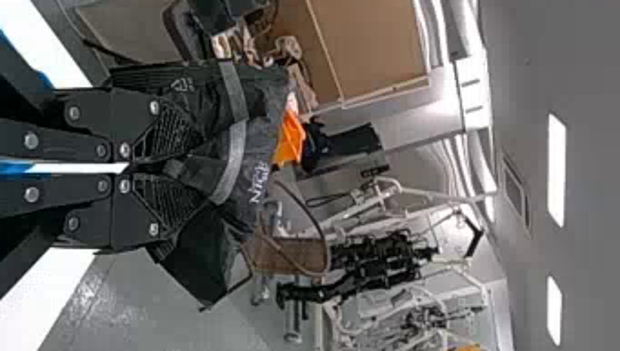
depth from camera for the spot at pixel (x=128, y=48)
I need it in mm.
2031 mm
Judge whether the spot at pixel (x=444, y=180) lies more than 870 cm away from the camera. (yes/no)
no
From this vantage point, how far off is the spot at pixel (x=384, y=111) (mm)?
5513 mm
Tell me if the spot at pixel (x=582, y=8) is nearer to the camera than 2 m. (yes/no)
no
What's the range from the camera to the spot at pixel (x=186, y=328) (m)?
2.090 m
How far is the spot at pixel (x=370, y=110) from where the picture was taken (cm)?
548.4 cm
